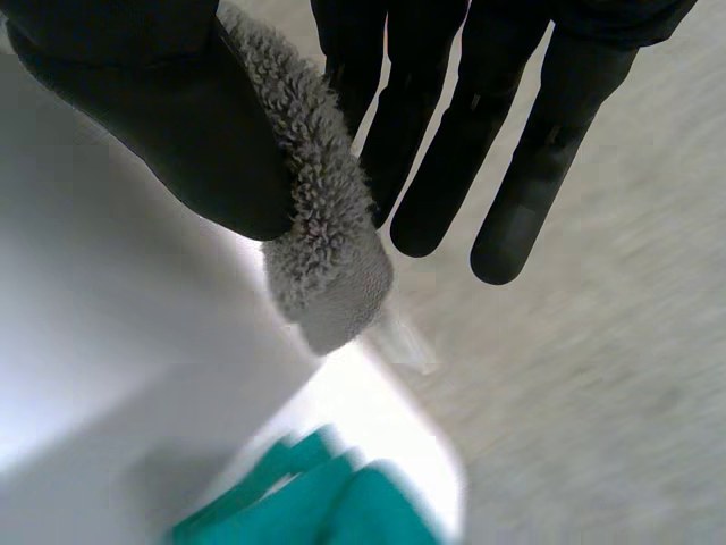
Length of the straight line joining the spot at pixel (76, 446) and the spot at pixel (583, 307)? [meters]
0.52
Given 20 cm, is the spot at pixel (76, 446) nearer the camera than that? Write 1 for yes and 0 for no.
0
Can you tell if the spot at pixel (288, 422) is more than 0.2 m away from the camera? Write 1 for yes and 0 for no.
1
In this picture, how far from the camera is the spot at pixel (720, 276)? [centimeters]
49
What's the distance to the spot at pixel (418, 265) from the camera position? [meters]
0.58
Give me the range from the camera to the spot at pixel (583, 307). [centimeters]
53
